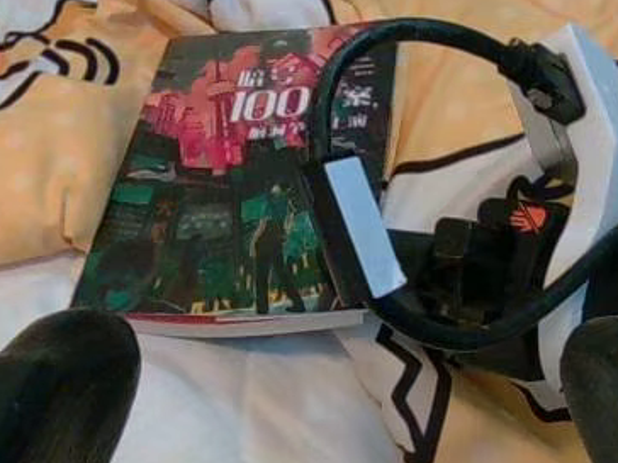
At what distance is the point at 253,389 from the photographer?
0.965ft

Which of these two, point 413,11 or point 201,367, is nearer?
point 201,367

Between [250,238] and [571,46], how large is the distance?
157mm

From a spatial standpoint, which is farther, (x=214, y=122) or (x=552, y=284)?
(x=214, y=122)

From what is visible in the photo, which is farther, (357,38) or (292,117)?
(292,117)

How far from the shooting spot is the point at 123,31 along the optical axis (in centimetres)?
41.4

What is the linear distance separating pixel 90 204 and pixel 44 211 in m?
0.021

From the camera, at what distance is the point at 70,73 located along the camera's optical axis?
1.269 ft

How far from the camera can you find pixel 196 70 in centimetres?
39.4

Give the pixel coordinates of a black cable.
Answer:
(452, 31)

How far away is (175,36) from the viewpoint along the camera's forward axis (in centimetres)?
41.6

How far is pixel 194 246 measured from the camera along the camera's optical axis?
32.0 centimetres

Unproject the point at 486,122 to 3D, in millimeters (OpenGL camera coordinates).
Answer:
(91, 55, -359)

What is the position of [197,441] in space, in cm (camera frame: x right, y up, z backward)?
(-4.5, -8.6, -27.6)

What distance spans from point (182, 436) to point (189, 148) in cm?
15.1

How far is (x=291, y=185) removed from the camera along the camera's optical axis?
0.328m

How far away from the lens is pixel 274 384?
0.296 m

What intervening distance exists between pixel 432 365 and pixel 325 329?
5.5 cm
